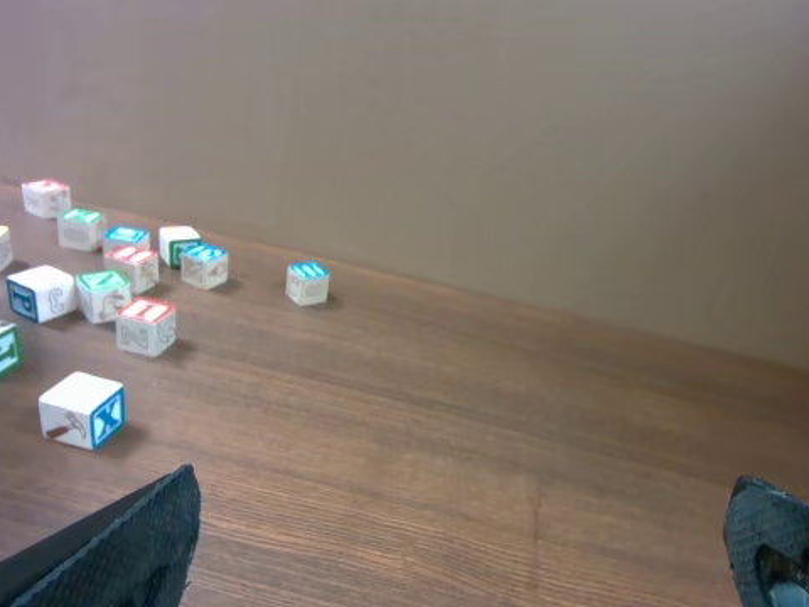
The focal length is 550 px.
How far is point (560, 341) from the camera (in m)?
0.579
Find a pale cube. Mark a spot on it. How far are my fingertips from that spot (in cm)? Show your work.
Where the fingertips would meet: at (462, 502), depth ≈ 9.5 cm
Pale cube: at (81, 405), depth ≈ 30.4 cm
Forward = object depth − fingertip depth = 30.4 − 9.5 = 20.9 cm
Right of the fingertips ≈ -21.4 cm
Down from the fingertips ≈ 2.3 cm
Straight-line distance = √(forward² + right² + down²) = √(20.9² + (-21.4)² + 2.3²) = 30.0 cm
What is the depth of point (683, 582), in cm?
32.5
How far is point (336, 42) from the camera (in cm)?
54.5
